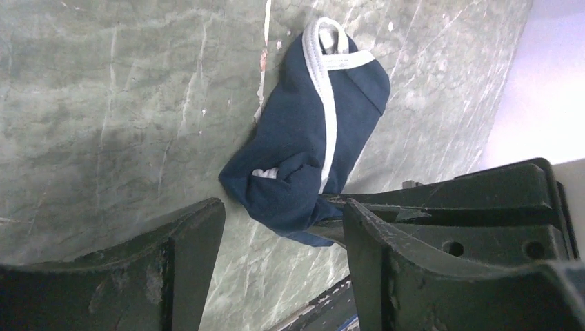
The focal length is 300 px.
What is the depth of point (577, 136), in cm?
53.5
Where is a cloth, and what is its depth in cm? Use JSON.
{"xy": [293, 165], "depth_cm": 15.4}
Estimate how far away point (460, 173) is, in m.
0.500
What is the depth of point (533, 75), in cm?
56.7
